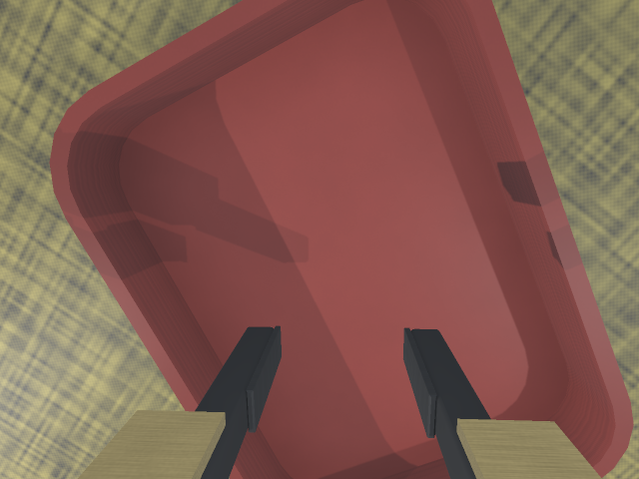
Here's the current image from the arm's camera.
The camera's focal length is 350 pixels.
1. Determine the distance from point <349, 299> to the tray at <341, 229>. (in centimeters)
Around 4.1 cm.
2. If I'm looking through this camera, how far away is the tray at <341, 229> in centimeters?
I'd estimate 18.8 cm.
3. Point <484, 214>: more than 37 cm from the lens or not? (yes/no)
no
